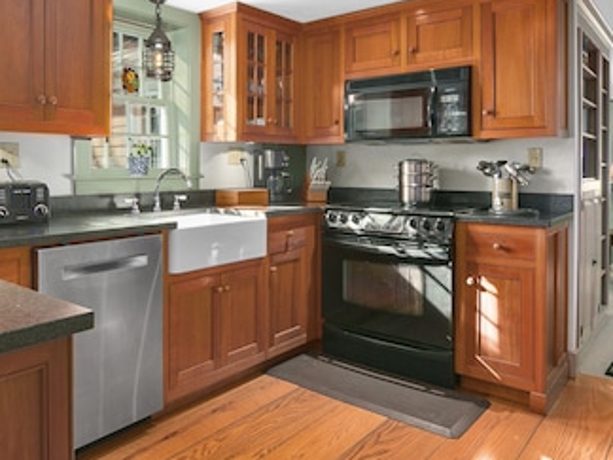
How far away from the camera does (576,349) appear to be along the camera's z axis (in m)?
3.53

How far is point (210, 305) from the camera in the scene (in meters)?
2.86

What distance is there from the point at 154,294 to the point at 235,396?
816 millimetres

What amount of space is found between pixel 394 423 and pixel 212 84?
2.24m

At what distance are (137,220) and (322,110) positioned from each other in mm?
1835

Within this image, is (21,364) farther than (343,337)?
No

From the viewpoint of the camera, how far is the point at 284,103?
3.92m

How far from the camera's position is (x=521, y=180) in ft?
11.2

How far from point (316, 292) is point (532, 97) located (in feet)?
5.60

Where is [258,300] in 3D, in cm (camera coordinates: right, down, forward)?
(-29, 39, 317)

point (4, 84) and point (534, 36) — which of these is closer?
point (4, 84)

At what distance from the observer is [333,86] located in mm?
3845

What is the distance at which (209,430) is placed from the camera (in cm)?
262

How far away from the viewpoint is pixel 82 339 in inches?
86.7

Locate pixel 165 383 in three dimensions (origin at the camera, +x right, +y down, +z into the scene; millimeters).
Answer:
(-690, 728, 2648)

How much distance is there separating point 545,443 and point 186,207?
2.21 metres

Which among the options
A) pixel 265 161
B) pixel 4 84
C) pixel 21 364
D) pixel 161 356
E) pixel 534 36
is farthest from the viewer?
pixel 265 161

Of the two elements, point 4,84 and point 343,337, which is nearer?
point 4,84

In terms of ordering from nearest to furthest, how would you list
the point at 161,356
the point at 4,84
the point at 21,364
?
the point at 21,364
the point at 4,84
the point at 161,356

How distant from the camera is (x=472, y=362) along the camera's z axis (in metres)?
3.23

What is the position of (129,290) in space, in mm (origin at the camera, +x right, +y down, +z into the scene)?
(-796, 268, 2389)

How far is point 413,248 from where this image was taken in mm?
3215

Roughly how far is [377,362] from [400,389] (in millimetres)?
238
